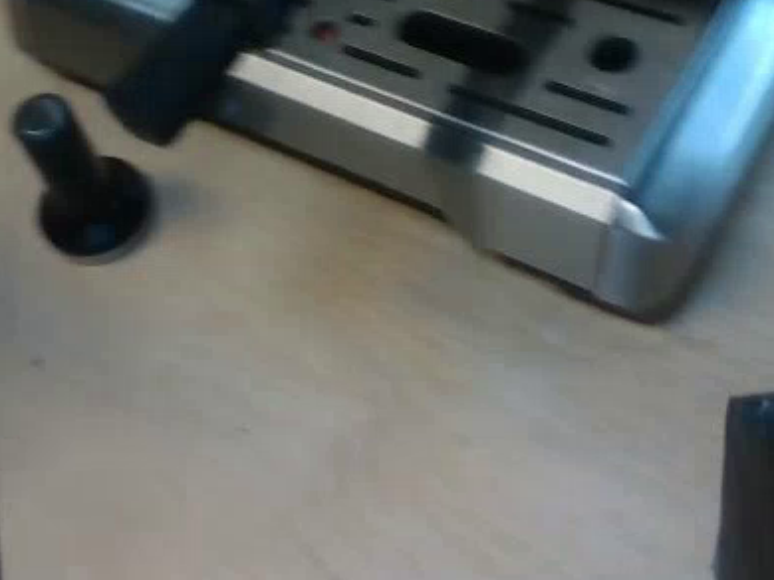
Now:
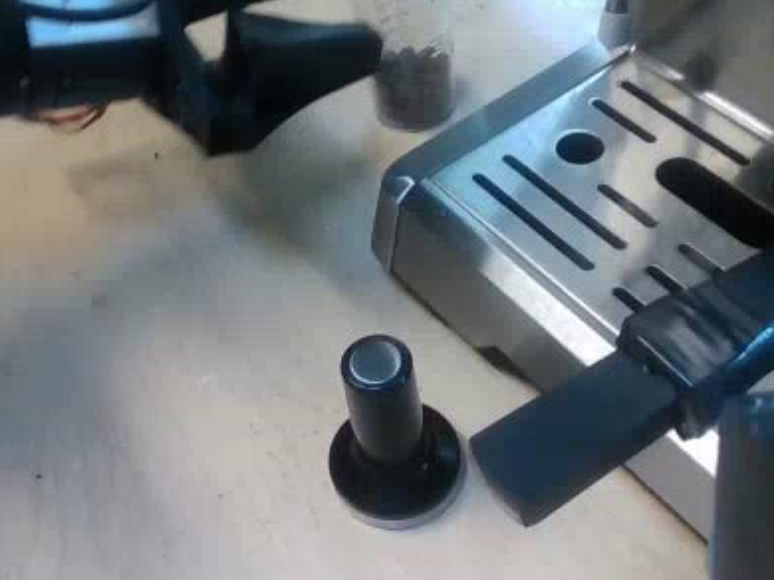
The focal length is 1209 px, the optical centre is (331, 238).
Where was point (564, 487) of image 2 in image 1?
[186, 105]
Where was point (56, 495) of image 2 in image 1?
out of view
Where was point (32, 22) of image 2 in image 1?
out of view
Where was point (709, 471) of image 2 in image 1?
[327, 110]
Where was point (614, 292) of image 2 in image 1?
hidden
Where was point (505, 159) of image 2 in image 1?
out of view
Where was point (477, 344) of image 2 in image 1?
hidden
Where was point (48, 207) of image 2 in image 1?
out of view
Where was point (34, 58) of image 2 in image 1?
out of view
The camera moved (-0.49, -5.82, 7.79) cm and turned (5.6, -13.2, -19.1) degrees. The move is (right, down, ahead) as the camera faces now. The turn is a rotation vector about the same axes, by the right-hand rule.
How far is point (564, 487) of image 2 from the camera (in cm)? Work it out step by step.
Match in image 1: (186, 105)
Lens distortion: small
With the camera's turn undone = (186, 105) rotated by (-5.6, 13.2, 19.1) degrees = (493, 228)
Parallax in y = 228 - 487 = -259 px
Pixels from centre = 228 - 238 = -10 px
Depth = (focal length × move down - pixels from centre × move ahead) / parallax = (1209 × (-5.82) - (-10) × 7.79) / (-259) = (-7036.38 - (-77.9)) / (-259) = -6958.48 / (-259) = 26.9 cm
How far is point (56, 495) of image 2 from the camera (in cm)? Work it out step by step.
Match in image 1: out of view, so can't triangulate
Depth by eye ≈ 47.4 cm
